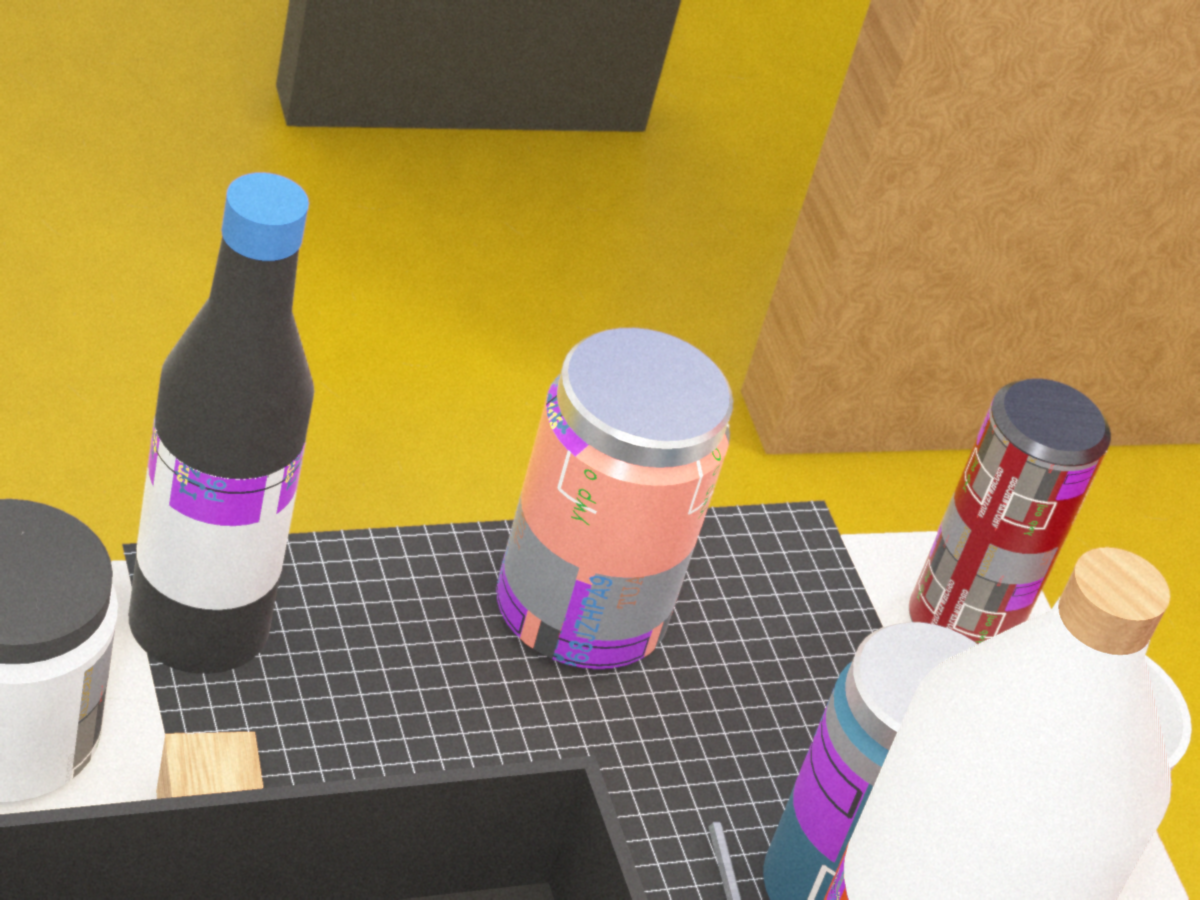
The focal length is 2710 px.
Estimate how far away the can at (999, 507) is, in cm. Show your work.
Real span ≈ 5.2 cm
Edge pixels: (956, 489), (1066, 535)
Span in the image = √((1066 − 956)² + (535 − 489)²) = 119 px
Distance from the camera = focal length × real span / span in the image = 2710 × 5.2 / 119 = 118.4 cm
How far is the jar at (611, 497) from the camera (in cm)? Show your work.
Real span ≈ 15.0 cm
Edge pixels: (557, 660), (666, 334)
Span in the image = √((666 − 557)² + (660 − 334)²) = 344 px
Distance from the camera = focal length × real span / span in the image = 2710 × 15.0 / 344 = 118.2 cm
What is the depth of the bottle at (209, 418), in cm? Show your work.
Real span ≈ 5.9 cm
Edge pixels: (156, 410), (306, 435)
Span in the image = √((306 − 156)² + (435 − 410)²) = 152 px
Distance from the camera = focal length × real span / span in the image = 2710 × 5.9 / 152 = 105.2 cm
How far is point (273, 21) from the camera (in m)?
2.953
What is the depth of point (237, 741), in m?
1.062
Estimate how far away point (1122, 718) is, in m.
0.834
